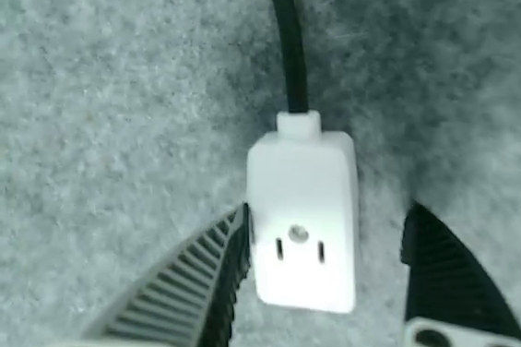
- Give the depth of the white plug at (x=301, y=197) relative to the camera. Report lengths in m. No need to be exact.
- Depth: 0.13 m.
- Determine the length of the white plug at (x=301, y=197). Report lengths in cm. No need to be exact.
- Somewhere around 6 cm.
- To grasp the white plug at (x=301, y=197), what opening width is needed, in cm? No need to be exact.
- Around 3 cm, I'd say.
